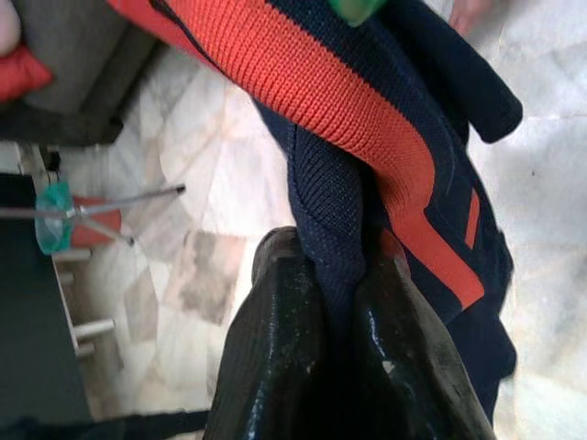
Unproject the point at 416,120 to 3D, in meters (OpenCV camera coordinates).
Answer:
(0.023, -0.019, 0.071)

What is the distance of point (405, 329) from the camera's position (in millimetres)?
58

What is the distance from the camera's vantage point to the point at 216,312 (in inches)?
48.36

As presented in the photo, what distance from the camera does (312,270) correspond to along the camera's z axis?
0.218 ft

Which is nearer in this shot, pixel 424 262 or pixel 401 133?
pixel 401 133

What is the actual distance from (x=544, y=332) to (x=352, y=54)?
2.684 feet

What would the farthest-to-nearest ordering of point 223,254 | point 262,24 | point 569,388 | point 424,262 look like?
point 223,254, point 569,388, point 424,262, point 262,24

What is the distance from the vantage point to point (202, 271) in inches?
50.17

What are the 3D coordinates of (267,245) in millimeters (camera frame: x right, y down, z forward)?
(-6, 5, 75)

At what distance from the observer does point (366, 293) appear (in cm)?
6.3

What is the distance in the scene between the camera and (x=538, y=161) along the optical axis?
0.71 meters

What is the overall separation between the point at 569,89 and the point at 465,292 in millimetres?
757

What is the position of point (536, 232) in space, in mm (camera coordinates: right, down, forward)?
(459, 27, 707)

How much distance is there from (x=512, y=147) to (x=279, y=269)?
813mm

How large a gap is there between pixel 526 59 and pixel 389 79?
0.85 m

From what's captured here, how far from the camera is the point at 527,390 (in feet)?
2.33

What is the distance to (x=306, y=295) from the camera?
61 mm

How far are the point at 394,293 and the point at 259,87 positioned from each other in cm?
4.2

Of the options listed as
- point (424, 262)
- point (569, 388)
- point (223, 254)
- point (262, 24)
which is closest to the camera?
point (262, 24)

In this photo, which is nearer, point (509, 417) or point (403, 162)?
point (403, 162)

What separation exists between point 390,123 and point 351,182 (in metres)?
0.01

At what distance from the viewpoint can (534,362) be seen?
0.70 m

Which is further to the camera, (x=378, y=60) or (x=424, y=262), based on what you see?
(x=424, y=262)
